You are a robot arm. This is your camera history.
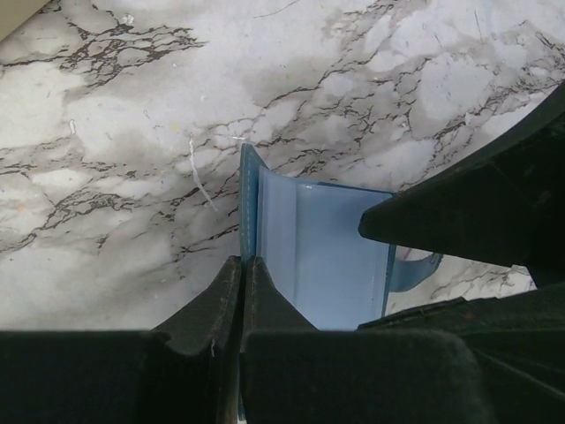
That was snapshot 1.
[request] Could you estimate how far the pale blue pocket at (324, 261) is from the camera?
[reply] approximately 0.228 m
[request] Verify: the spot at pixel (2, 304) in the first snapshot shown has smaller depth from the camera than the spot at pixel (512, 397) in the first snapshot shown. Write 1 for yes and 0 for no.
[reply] 0
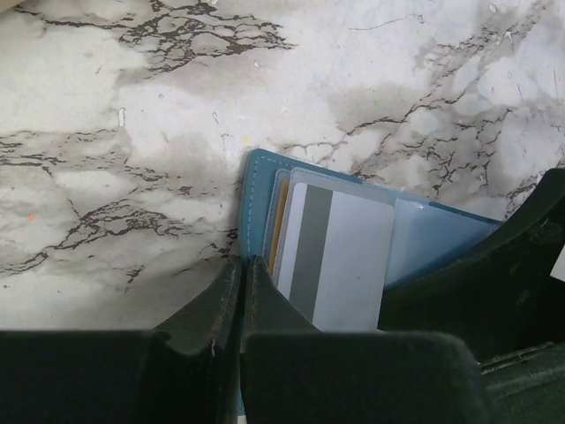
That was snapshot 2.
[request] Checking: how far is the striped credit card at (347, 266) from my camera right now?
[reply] approximately 0.168 m
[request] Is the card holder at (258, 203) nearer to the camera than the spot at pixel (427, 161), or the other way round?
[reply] the card holder at (258, 203)
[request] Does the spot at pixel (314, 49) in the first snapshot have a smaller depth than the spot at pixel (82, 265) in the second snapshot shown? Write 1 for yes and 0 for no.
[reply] 0
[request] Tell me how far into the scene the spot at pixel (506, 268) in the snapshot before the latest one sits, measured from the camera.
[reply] approximately 0.296 m
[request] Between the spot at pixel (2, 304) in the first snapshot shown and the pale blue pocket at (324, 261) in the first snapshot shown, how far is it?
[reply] approximately 0.166 m
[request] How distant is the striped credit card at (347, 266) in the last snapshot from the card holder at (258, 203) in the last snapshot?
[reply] approximately 0.049 m
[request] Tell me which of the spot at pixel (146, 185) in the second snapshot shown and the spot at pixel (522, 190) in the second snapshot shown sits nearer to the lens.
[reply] the spot at pixel (146, 185) in the second snapshot shown
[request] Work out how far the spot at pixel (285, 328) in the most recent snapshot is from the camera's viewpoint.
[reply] approximately 0.080 m
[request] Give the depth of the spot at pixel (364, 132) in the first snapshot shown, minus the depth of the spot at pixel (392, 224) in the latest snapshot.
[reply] 0.059 m
